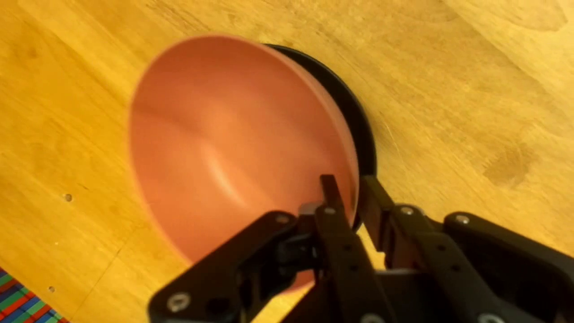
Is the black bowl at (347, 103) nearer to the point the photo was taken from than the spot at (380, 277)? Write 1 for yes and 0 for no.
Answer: 0
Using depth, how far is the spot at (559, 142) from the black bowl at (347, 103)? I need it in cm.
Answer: Around 17.6 cm.
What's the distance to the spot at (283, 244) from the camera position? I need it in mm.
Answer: It's 115 mm away.
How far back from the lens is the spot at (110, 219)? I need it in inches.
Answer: About 14.4 in.
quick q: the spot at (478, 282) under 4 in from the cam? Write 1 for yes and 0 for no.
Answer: 1
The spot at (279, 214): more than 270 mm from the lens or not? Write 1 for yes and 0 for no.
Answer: 0
